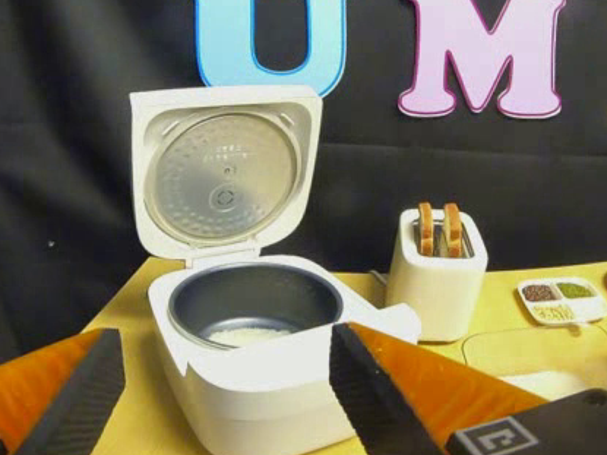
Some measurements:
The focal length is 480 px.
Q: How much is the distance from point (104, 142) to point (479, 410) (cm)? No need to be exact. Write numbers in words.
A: ninety-one centimetres
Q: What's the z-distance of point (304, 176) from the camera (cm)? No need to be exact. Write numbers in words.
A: sixty-three centimetres
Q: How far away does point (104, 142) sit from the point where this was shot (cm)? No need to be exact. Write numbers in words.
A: eighty-six centimetres
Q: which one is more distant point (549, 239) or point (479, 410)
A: point (549, 239)
